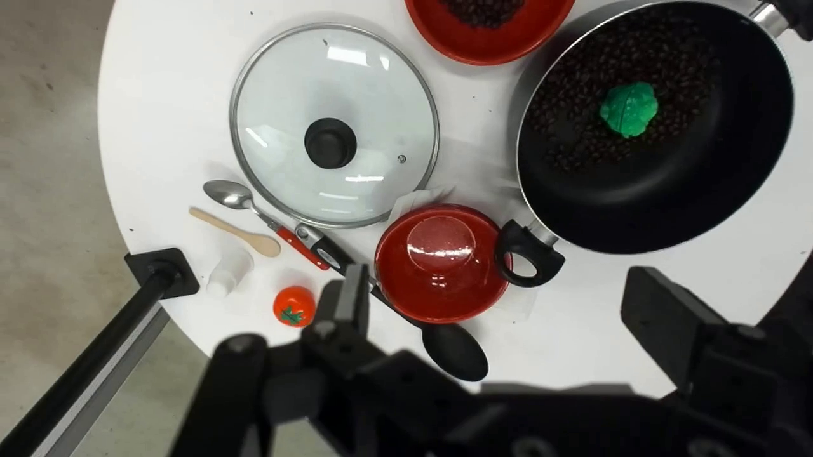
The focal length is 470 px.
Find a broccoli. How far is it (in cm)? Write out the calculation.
Pixel: (629, 110)
Opposite edges: (622, 85), (635, 136)
Size in pixels = √((635 - 622)² + (136 - 85)²) = 53 px
Real size ≈ 5.4 cm
Depth = focal length × real size / size in pixels = 470 × 5.4 / 53 = 47.9 cm
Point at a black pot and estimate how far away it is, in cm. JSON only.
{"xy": [667, 203], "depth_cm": 54.2}
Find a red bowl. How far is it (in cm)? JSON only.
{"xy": [458, 298], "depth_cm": 60.8}
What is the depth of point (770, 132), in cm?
45.6
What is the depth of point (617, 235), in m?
0.53
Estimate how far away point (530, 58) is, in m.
0.50
